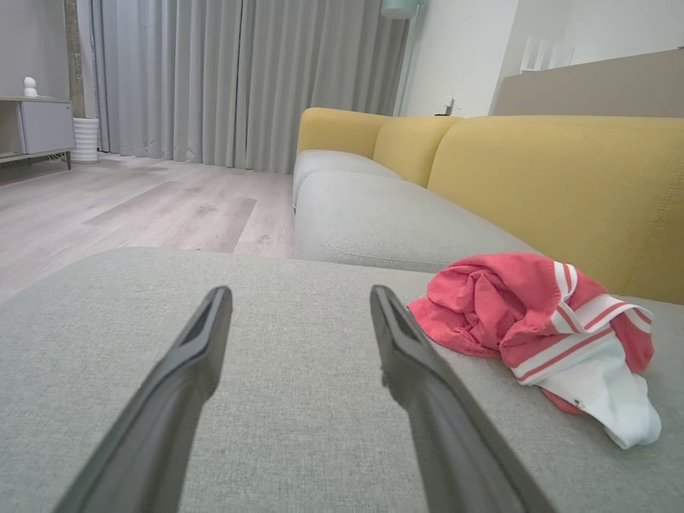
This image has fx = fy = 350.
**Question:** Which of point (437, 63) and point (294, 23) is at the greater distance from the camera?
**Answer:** point (294, 23)

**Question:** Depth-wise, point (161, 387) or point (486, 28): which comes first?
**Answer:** point (161, 387)

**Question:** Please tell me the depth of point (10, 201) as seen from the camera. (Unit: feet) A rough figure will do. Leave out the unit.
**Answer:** 5

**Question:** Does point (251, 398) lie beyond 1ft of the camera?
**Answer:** No.

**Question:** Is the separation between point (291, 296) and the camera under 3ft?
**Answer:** Yes.

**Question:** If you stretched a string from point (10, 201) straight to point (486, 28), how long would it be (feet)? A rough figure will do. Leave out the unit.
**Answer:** 9

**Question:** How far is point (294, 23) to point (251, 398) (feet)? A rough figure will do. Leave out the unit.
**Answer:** 13

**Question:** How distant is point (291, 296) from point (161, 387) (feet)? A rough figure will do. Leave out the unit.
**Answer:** 1

